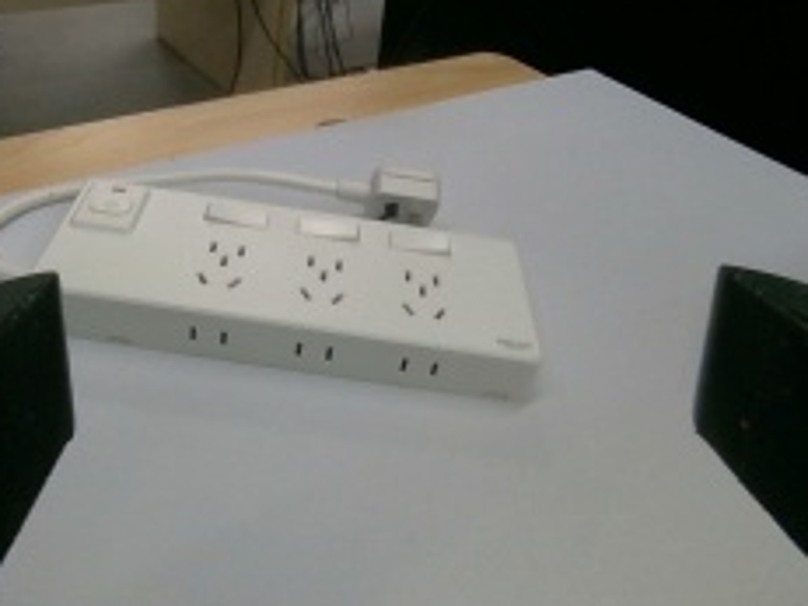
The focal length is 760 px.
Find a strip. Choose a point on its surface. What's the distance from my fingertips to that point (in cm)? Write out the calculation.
Where the fingertips would meet: pixel (366, 313), depth ≈ 11.4 cm
Strip: pixel (295, 285), depth ≈ 32.6 cm
Forward = object depth − fingertip depth = 32.6 − 11.4 = 21.2 cm
Right of the fingertips ≈ -1.2 cm
Down from the fingertips ≈ 0.2 cm
Total distance = √(forward² + right² + down²) = √(21.2² + (-1.2)² + 0.2²) = 21.2 cm
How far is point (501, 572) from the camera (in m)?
0.256
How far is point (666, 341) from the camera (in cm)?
36.6
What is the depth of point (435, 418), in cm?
30.9
